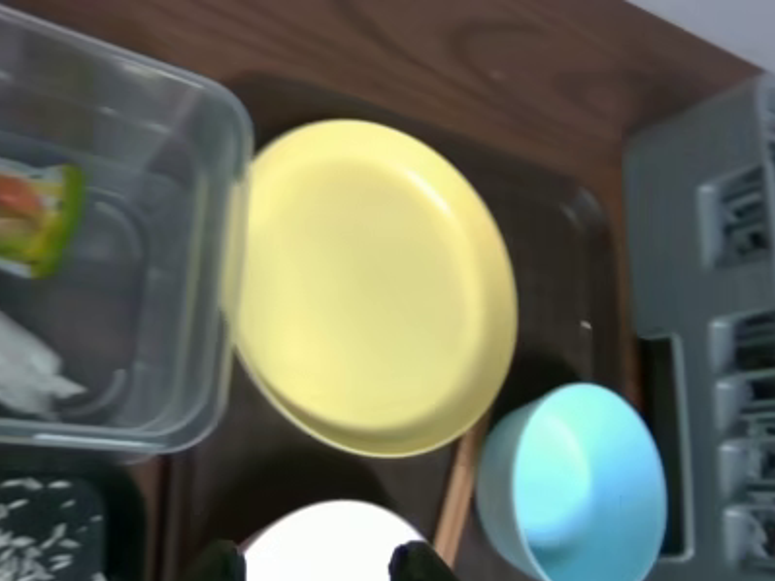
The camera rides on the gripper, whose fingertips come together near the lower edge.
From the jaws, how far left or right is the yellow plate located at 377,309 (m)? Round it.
0.04 metres right.

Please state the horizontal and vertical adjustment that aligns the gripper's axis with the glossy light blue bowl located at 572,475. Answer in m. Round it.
0.16 metres right, 0.17 metres down.

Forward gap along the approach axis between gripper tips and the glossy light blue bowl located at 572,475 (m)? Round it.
0.25 metres.

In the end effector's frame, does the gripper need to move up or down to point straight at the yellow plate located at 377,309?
Down.

